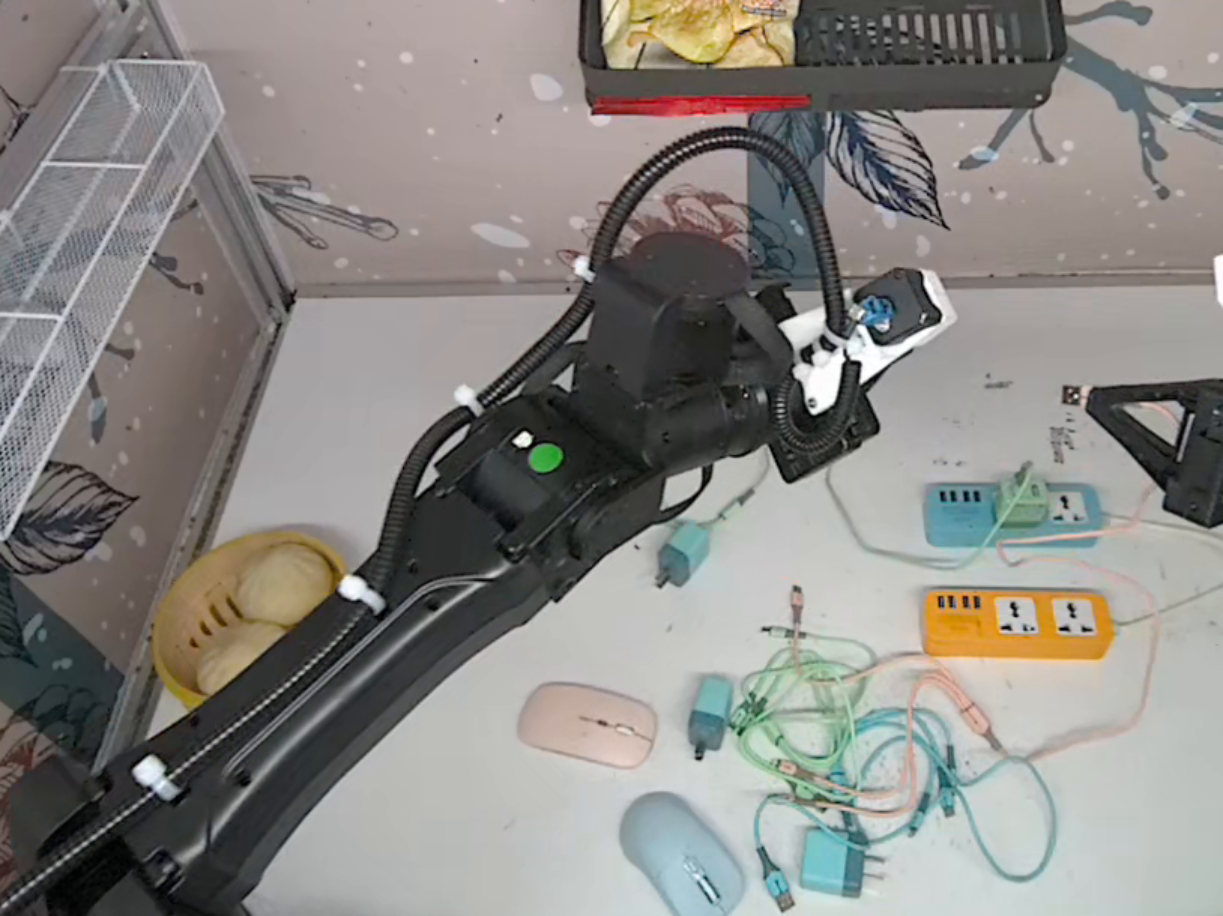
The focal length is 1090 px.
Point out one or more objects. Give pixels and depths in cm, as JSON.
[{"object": "flat pink wireless mouse", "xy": [583, 723], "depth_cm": 88.2}, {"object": "teal multi-head charging cable", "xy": [849, 799], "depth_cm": 85.4}, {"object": "orange power strip", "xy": [1044, 625], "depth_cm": 93.1}]
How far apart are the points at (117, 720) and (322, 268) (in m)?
0.52
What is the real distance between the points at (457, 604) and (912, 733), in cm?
54.9
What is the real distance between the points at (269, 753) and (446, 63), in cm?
79.6
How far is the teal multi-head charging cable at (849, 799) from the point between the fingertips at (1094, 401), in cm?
40.1
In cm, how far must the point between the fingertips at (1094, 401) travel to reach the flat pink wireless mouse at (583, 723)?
49.0
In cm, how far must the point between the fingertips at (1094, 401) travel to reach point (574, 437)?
31.6
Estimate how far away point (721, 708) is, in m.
0.89
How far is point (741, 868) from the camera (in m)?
0.83
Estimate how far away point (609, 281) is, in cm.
48.8
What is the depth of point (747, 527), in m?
1.02
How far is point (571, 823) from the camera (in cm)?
86.4
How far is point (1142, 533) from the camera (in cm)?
102.3
